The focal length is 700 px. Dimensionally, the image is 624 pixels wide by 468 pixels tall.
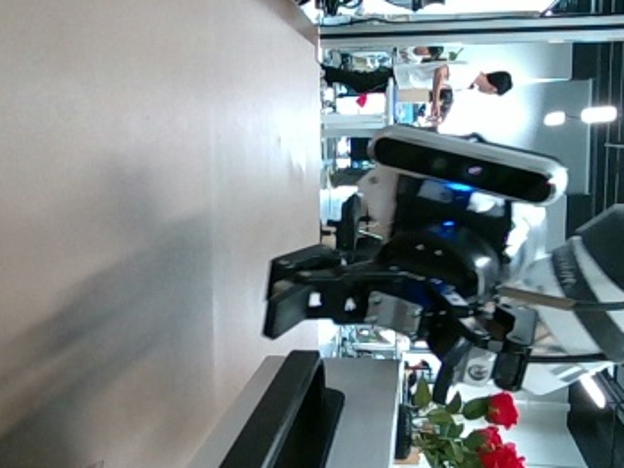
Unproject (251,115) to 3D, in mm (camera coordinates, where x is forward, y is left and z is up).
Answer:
(853, 76, 147)

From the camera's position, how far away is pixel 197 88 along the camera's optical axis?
24.87 inches

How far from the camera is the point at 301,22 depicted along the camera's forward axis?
1213 mm

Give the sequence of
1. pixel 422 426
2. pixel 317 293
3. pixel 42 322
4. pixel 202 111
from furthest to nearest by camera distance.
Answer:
pixel 422 426
pixel 202 111
pixel 317 293
pixel 42 322

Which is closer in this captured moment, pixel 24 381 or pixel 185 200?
pixel 24 381

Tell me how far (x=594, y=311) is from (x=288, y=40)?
76.4 cm

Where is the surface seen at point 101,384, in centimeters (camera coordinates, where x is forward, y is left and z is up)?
(45.0, 14.0, -10.0)

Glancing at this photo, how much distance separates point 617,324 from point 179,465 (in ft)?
1.244

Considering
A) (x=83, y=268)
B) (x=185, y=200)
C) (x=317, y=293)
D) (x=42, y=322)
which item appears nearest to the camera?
(x=42, y=322)

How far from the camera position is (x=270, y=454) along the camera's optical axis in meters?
0.221

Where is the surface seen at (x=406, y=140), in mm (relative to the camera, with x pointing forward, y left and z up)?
(427, -57, 57)

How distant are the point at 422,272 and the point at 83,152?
21.6 centimetres

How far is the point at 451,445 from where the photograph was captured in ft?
3.887

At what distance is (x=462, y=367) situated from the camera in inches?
17.65

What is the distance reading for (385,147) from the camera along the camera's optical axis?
0.431 meters

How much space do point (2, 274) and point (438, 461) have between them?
0.996 m

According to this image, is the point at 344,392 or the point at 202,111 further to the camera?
the point at 202,111

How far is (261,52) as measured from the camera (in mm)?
902

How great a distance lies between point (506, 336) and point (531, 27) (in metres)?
1.014

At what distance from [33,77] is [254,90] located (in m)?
0.535

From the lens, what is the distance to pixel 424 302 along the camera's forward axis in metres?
0.428

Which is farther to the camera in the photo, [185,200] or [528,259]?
[185,200]

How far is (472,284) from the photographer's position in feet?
1.323
